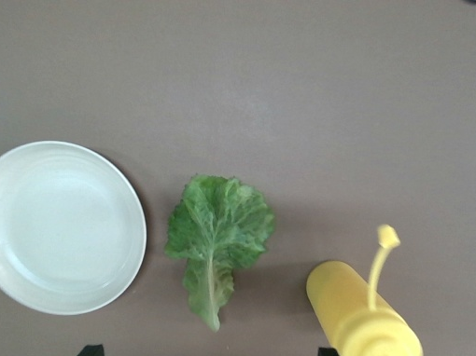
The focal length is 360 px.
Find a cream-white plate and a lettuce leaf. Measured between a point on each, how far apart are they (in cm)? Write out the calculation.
Cream-white plate: at (56, 218), depth ≈ 41.9 cm
Lettuce leaf: at (220, 225), depth ≈ 40.6 cm
Offset in the image plane ≈ 19.2 cm
Depth offset = 41.9 - 40.6 = 1.3 cm
Straight-line distance = √(offset in the image plane² + depth offset²) = √(19.2² + 1.3²) = 19.2 cm
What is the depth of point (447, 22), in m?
0.383
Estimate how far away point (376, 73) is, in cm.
39.3
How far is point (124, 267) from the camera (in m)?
0.422
